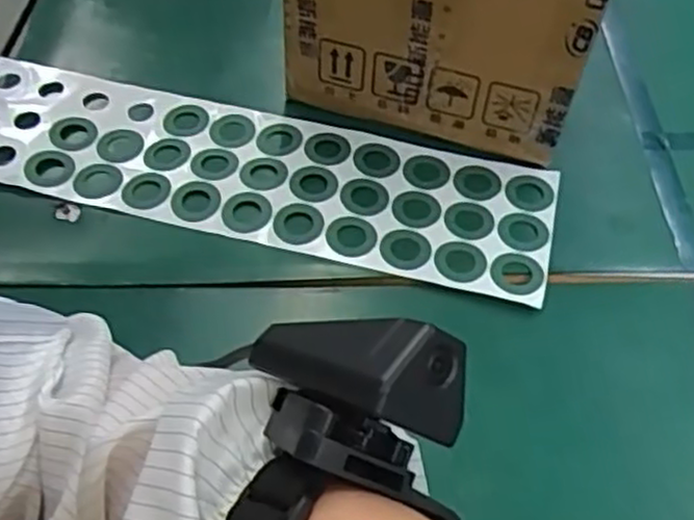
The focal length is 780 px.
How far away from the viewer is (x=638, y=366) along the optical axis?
1.466 feet

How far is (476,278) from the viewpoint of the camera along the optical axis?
47.0 centimetres

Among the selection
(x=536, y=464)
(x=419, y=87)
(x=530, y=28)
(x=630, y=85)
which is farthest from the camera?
(x=630, y=85)

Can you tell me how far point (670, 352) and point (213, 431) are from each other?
30.8 centimetres

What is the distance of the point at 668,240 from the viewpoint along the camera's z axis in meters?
0.498

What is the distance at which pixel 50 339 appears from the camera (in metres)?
0.329

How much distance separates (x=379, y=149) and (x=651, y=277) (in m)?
0.192

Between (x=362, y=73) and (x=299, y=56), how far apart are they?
0.045 meters

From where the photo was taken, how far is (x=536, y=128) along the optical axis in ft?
1.656

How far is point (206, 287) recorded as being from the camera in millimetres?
458

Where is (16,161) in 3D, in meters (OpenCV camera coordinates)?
(-0.215, -0.064, 0.500)

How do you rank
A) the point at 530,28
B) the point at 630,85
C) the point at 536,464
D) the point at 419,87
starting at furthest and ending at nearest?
the point at 630,85, the point at 419,87, the point at 530,28, the point at 536,464

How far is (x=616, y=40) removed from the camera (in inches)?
24.59

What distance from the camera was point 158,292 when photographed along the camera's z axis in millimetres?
458

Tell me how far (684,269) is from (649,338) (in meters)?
0.058

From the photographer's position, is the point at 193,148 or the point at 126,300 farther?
the point at 193,148

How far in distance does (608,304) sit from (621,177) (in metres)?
0.109

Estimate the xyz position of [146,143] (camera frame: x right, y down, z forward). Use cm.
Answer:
(-13.5, -7.9, 52.2)

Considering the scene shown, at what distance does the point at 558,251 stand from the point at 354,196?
13.2 centimetres

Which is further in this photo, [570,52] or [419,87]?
[419,87]

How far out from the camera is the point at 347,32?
1.610 feet

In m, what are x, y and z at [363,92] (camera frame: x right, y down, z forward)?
(0.011, -0.113, 0.525)

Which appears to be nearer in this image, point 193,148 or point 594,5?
point 594,5
